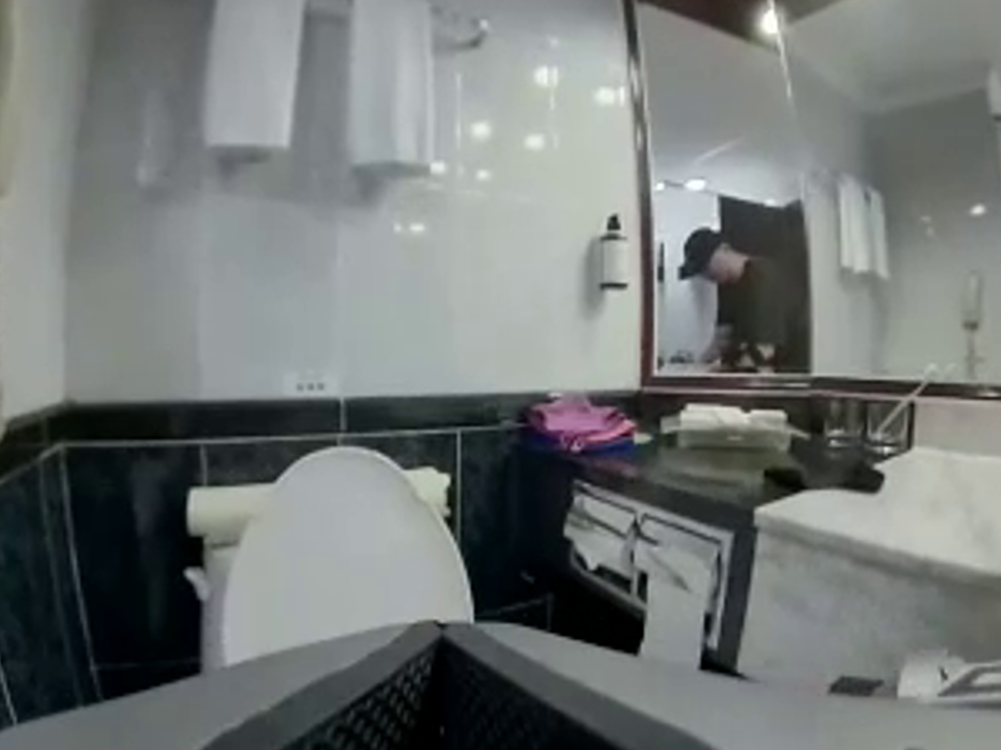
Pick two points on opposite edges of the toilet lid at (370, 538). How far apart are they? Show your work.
True span ≈ 29.4 cm
Endpoints: (235, 564), (445, 524)
Apparent span = √((445 − 235)² + (564 − 524)²) = 214 px
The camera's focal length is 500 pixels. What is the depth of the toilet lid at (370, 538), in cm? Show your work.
Distance from the camera = focal length × true span ÷ apparent span = 500 × 29.4 ÷ 214 = 68.7 cm
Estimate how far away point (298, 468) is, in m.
0.658
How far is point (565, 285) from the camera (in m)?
1.047
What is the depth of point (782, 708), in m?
0.062
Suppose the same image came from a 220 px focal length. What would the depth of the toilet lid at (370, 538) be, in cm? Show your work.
Distance from the camera = focal length × true span ÷ apparent span = 220 × 29.4 ÷ 214 = 30.2 cm
